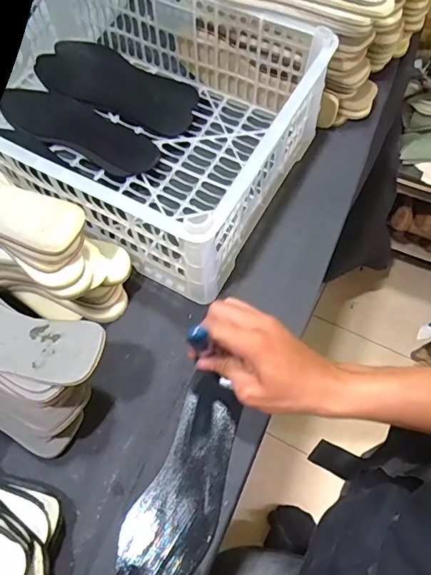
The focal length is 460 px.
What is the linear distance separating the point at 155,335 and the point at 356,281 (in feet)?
3.52

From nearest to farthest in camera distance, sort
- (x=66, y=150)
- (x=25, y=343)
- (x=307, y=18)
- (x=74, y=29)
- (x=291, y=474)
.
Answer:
(x=25, y=343)
(x=307, y=18)
(x=66, y=150)
(x=74, y=29)
(x=291, y=474)

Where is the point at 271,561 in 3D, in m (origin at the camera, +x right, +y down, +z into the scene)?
(0.075, 0.365, 0.613)

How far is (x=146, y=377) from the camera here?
496mm

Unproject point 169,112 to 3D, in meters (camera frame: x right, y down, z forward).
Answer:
(-0.065, -0.246, 0.647)

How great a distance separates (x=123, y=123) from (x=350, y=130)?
1.041 feet

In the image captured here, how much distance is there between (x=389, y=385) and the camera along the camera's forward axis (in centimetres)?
39.0

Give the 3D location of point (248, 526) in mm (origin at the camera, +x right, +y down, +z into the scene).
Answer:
(84, 602, 1162)

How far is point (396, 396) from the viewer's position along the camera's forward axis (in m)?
0.39

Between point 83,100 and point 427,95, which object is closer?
point 83,100

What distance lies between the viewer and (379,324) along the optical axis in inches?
56.16

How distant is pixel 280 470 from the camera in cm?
123.0

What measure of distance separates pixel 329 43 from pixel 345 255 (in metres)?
0.77

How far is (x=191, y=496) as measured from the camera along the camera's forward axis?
442 mm

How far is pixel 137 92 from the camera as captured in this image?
67.0cm

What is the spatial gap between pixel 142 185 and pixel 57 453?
337mm

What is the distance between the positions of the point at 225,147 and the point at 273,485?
93.8cm

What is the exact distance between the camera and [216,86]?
0.66 meters

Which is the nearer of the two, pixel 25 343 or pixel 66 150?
pixel 25 343

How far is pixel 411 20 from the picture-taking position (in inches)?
26.27

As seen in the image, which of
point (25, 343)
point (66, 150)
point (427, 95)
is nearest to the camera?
point (25, 343)

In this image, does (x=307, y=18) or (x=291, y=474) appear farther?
(x=291, y=474)

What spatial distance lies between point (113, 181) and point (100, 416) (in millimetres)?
301
